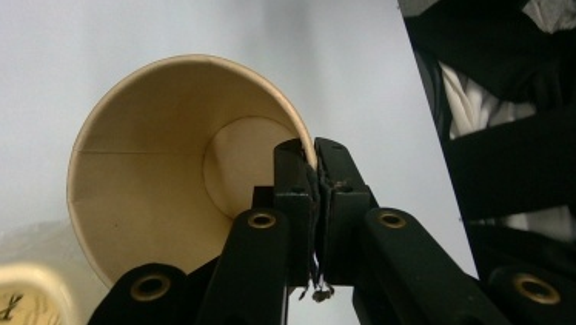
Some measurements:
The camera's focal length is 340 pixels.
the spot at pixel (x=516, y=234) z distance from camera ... 286 millimeters.
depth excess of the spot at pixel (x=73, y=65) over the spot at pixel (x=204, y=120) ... 136 millimeters.
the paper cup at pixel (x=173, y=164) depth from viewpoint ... 170 millimeters.
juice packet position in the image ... Not in this picture.
